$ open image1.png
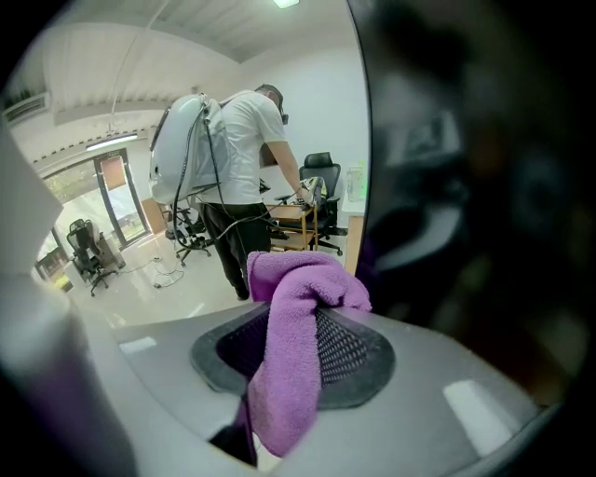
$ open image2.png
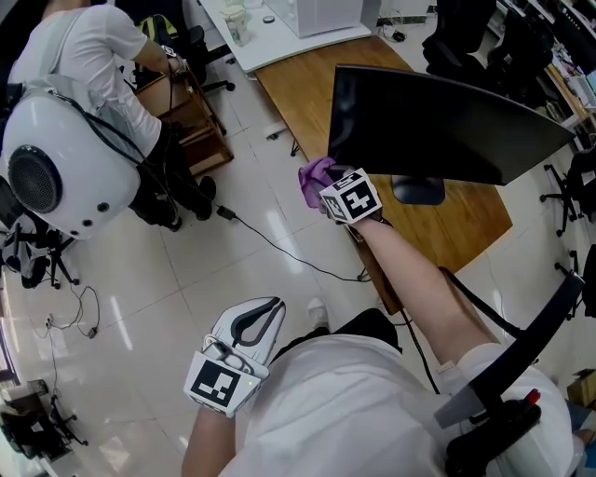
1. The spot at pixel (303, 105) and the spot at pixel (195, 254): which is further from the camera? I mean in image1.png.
The spot at pixel (195, 254) is the farther one.
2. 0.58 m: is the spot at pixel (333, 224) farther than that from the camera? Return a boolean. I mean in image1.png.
True
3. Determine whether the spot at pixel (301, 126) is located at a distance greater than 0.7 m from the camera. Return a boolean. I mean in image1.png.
True
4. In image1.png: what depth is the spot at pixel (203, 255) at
1.70 m or so.
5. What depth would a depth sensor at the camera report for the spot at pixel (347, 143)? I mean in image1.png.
It's 1.30 m away.
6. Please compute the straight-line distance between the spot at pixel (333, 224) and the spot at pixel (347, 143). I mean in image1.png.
Around 0.90 m.
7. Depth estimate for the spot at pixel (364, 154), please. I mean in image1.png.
Roughly 1.28 m from the viewpoint.
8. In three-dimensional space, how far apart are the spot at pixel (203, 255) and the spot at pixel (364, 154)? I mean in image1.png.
My estimate is 2.35 m.
